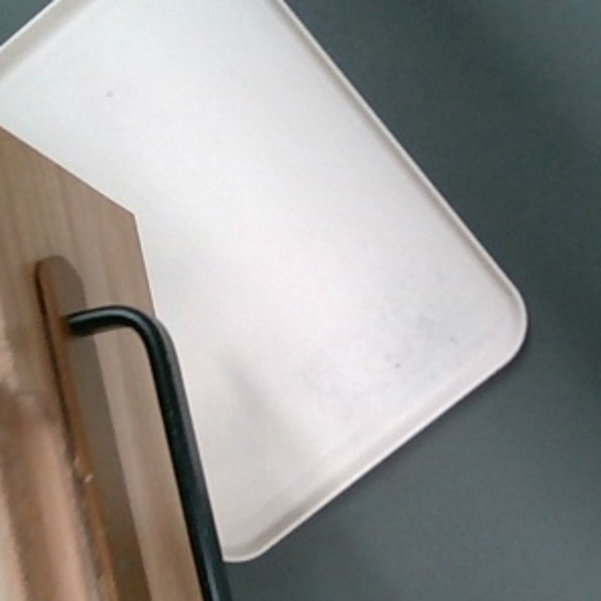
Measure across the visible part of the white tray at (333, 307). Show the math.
True size: about 37.9 cm
Edges: (47, 10), (391, 450)
Size in pixels = sqrt((391 - 47)^2 + (450 - 10)^2) = 559 px
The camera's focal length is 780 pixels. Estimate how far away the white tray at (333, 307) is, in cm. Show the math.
Depth = focal length * true size / size in pixels = 780 * 37.9 / 559 = 52.9 cm
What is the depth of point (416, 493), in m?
0.51
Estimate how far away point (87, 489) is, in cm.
20.8
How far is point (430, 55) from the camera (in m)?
0.51
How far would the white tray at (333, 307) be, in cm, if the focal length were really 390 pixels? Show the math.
Depth = focal length * true size / size in pixels = 390 * 37.9 / 559 = 26.4 cm
